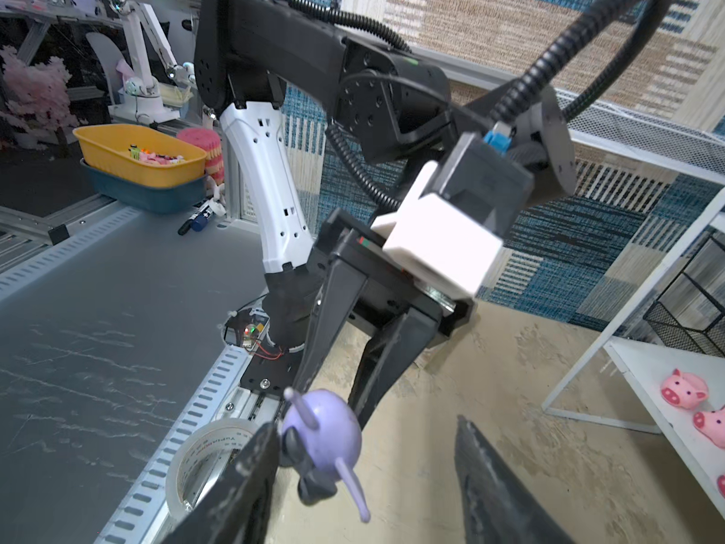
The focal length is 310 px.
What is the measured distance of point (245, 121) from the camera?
0.356 meters

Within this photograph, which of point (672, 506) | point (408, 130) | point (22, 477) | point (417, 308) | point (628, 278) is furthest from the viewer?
point (628, 278)

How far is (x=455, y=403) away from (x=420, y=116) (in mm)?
402

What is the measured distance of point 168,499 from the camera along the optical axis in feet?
0.926

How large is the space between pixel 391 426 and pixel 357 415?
306 millimetres

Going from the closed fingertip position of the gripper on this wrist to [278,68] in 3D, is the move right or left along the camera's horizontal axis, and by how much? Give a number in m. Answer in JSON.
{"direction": "left", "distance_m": 0.078}

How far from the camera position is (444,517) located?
0.355m

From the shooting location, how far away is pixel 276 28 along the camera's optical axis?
0.271 metres

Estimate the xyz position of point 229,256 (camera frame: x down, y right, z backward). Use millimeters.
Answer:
(-29, -274, -633)

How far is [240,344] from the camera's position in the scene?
47.8 centimetres

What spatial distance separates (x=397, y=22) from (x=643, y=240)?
0.644m

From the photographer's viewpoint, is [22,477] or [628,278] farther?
[628,278]

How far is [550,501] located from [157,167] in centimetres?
83.6

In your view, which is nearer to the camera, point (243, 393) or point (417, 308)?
point (417, 308)

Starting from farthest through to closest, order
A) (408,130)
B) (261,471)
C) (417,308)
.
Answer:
(408,130) → (417,308) → (261,471)

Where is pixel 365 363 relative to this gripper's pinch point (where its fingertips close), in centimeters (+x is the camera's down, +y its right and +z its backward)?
(0.5, 0.2, -10.2)

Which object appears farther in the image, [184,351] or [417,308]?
[184,351]

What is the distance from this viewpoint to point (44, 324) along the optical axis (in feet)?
1.449

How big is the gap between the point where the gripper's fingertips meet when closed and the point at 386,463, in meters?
0.344

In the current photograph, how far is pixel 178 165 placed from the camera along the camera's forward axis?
0.646 meters

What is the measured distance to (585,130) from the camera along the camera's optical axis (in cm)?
51.7

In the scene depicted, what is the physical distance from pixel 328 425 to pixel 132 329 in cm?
46.9

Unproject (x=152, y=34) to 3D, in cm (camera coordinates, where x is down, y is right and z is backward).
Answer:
(-69.8, -65.7, -96.0)

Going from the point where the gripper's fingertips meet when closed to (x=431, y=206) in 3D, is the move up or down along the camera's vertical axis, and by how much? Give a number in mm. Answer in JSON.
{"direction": "up", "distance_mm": 69}

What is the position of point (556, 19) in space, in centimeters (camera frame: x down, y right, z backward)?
(-37.9, 31.1, -48.1)

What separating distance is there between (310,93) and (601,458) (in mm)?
593

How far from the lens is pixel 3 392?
36.7cm
